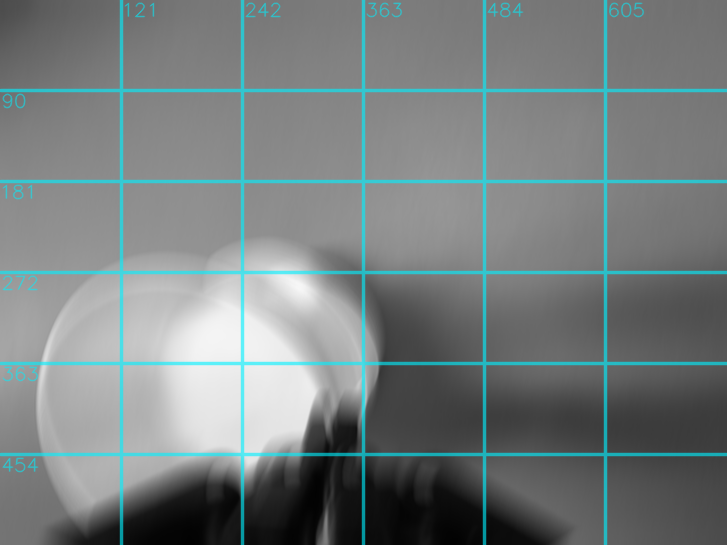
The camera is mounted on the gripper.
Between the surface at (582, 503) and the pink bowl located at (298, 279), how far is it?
19.0 centimetres
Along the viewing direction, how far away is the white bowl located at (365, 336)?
24.4 centimetres
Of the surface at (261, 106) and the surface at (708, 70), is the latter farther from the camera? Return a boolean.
False
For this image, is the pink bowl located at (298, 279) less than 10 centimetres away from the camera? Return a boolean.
False
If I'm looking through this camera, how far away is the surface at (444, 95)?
23.6 centimetres
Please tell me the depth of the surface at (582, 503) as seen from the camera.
22.0 centimetres
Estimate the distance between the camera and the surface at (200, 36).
30.0 centimetres
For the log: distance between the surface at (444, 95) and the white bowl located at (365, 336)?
13.8 centimetres
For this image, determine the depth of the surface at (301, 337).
15.1 centimetres
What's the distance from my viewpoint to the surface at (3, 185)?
40.3 centimetres
